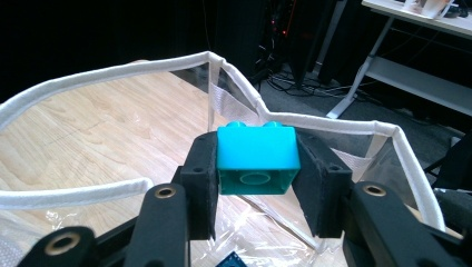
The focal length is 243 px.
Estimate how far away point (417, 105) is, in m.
1.790
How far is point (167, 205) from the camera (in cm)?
6.3
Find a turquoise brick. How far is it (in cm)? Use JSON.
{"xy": [256, 159], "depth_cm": 9.5}
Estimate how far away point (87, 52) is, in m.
1.272
